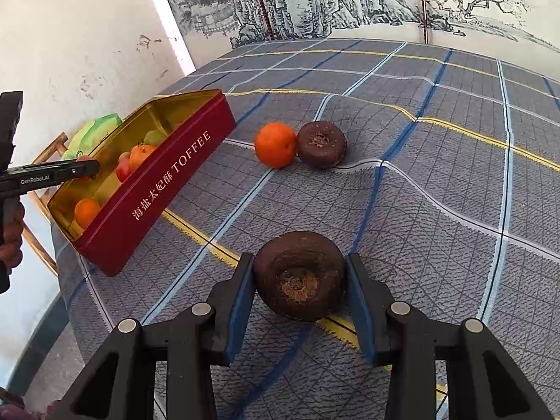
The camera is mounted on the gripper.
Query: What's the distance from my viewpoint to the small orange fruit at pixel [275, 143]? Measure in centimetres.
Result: 20.4 cm.
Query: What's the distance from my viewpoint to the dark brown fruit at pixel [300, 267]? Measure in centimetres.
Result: 10.3 cm.
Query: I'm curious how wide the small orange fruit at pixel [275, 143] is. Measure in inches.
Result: 1.4 in.
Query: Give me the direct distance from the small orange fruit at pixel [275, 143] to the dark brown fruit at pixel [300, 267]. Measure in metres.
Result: 0.125 m.
